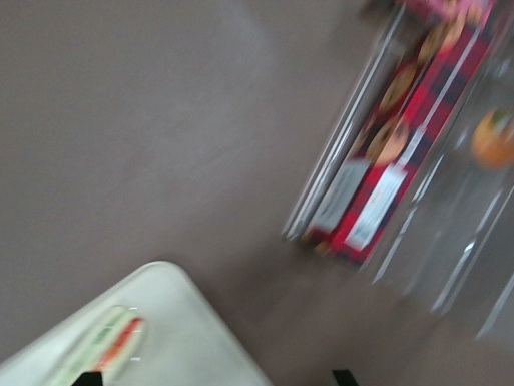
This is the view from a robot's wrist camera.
### Please say whether the tray at pixel (191, 340) lies to the right of the robot's hand. Yes or no?
No.

